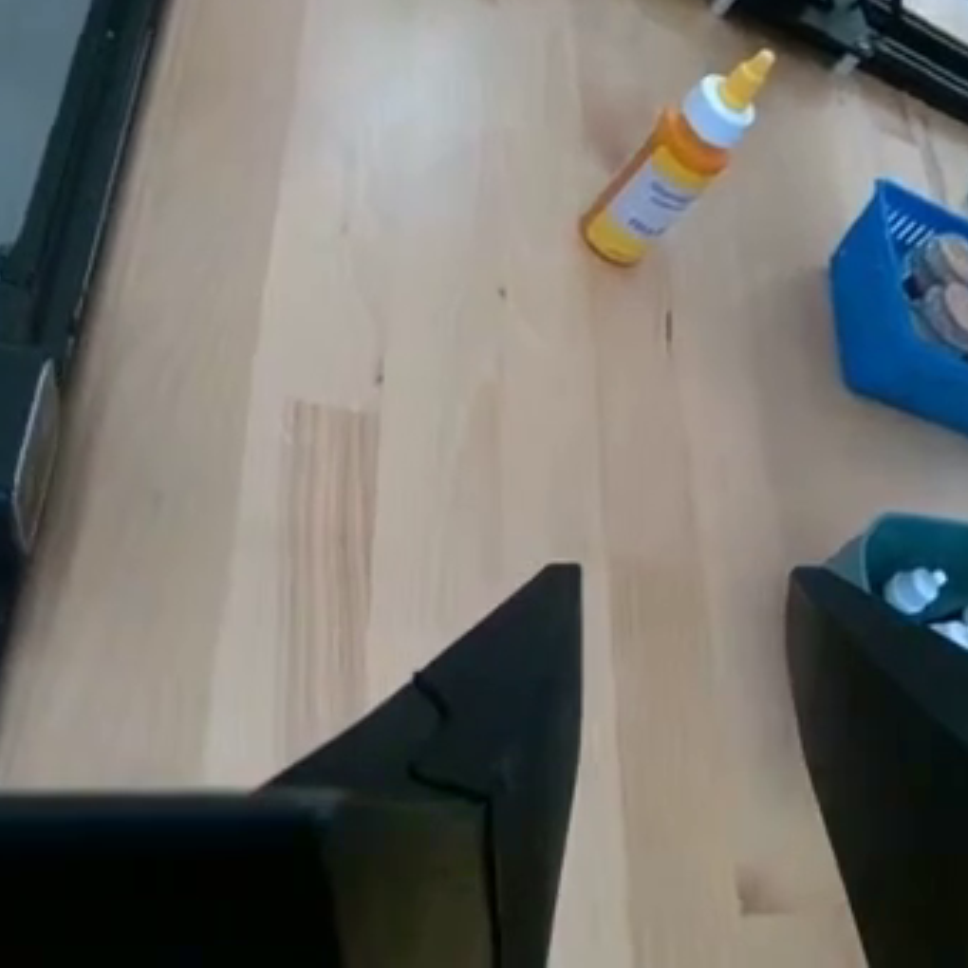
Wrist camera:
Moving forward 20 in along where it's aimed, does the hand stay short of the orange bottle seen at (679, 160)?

No.

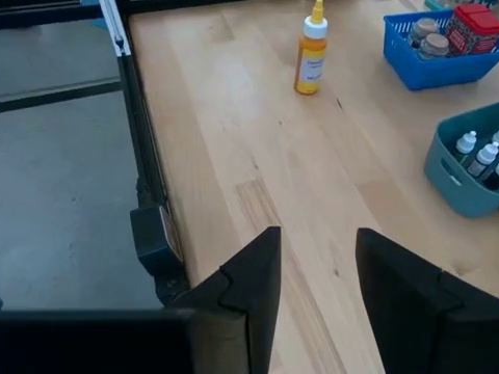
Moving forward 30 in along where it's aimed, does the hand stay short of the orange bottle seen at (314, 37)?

No.

